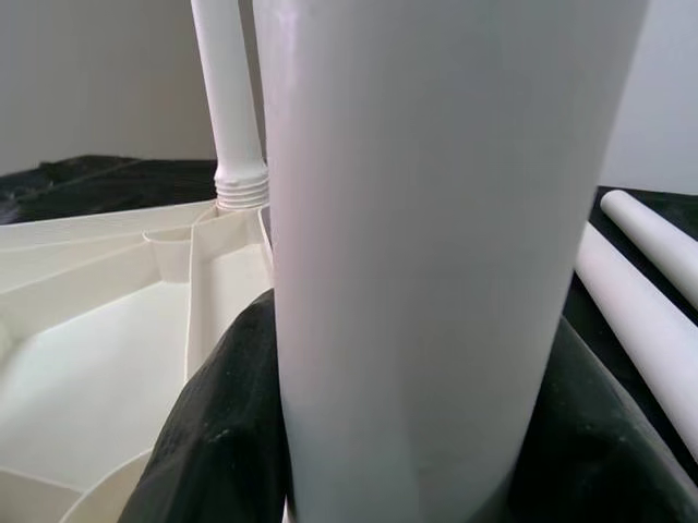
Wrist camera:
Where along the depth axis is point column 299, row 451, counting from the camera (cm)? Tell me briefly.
From where the picture was taken, point column 299, row 451 is about 6.2 centimeters away.
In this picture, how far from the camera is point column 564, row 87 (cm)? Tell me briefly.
Point column 564, row 87 is at a depth of 4.7 centimeters.
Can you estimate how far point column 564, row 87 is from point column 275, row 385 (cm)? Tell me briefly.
A string stretched from point column 275, row 385 to point column 564, row 87 would measure 5.2 centimeters.
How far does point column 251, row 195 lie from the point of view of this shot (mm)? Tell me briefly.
The depth of point column 251, row 195 is 400 millimeters.
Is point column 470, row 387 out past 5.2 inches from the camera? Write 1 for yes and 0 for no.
0
